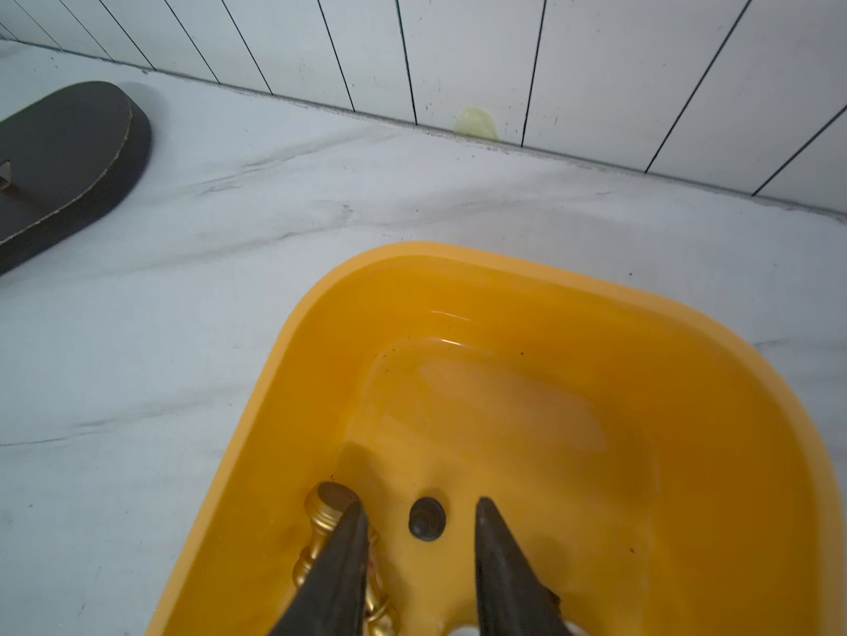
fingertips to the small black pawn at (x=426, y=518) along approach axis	1.4 inches
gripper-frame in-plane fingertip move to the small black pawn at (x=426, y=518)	right: 0.1 inches; down: 1.9 inches
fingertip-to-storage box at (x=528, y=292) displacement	right: 1.5 inches; up: 1.5 inches; forward: 2.2 inches
